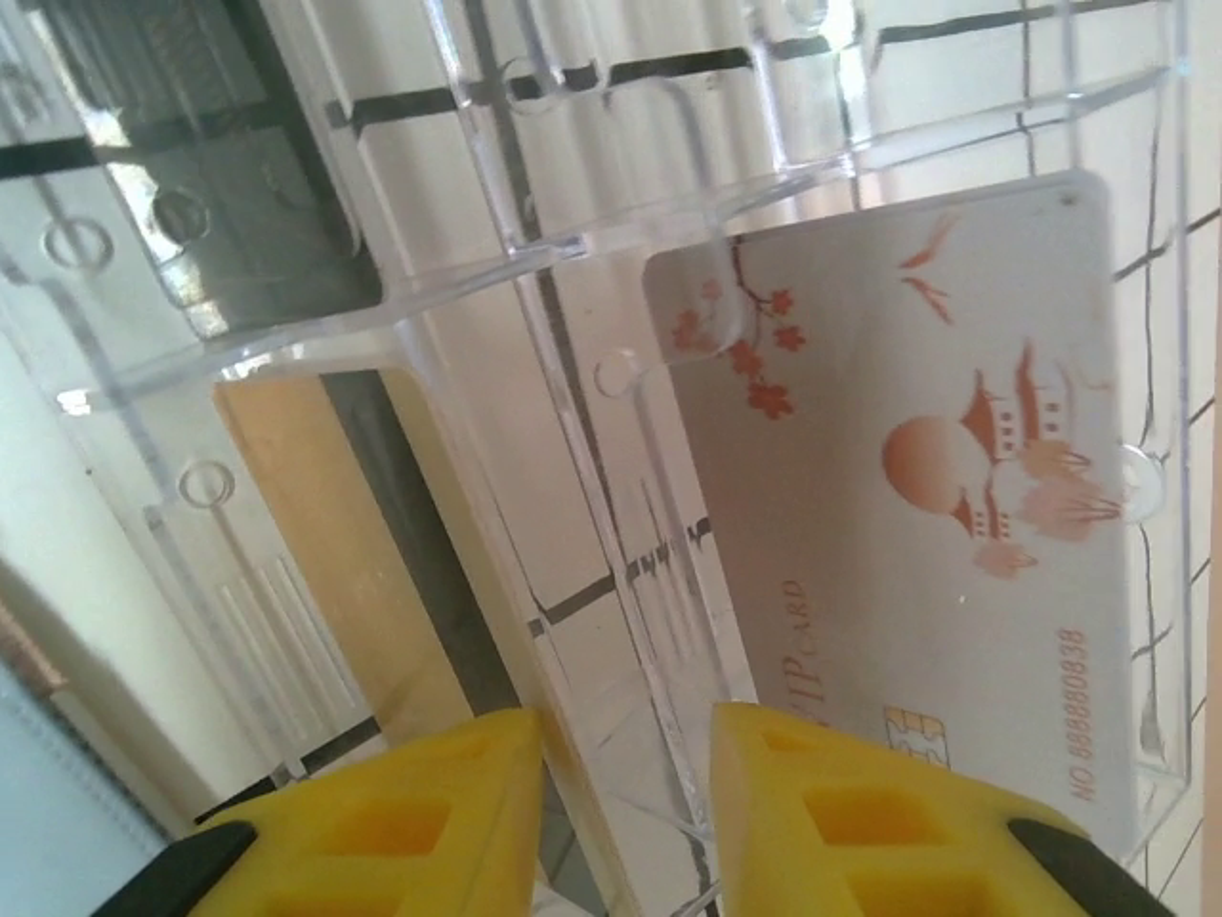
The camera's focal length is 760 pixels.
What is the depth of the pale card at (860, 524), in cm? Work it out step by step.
Real size ≈ 5.1 cm
Edge pixels: (714, 532), (1122, 510)
Size in the image = √((1122 − 714)² + (532 − 510)²) = 409 px
Distance = focal length × real size ÷ size in the image = 760 × 5.1 ÷ 409 = 9.5 cm
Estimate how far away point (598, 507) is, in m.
0.160
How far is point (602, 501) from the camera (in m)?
0.160
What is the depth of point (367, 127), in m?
0.121
